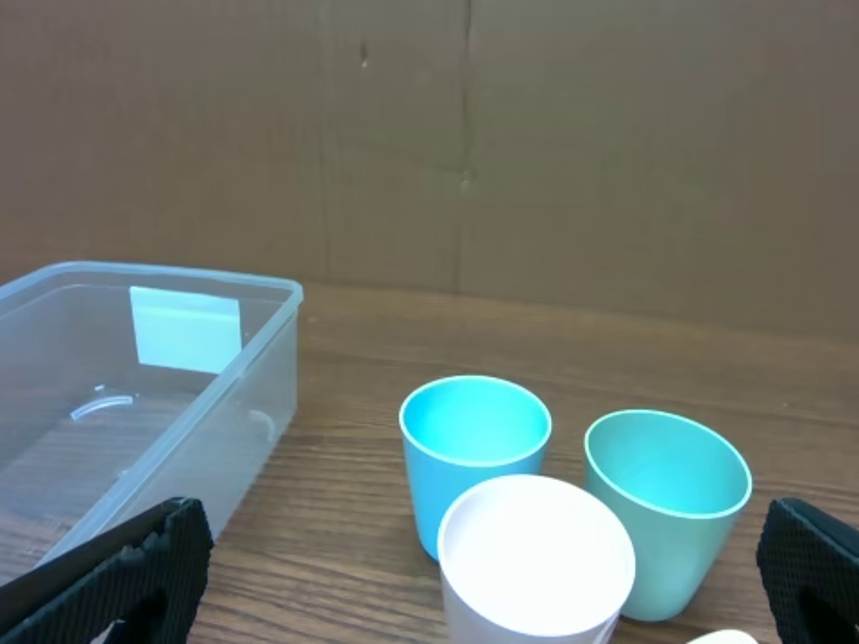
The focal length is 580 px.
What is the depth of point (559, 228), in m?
0.600
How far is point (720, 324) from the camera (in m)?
0.608
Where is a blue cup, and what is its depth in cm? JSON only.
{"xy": [475, 423], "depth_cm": 33.4}
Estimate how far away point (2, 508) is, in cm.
33.2
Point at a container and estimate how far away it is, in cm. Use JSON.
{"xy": [101, 378], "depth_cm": 43.4}
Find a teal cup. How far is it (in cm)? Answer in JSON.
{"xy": [666, 471], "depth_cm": 31.4}
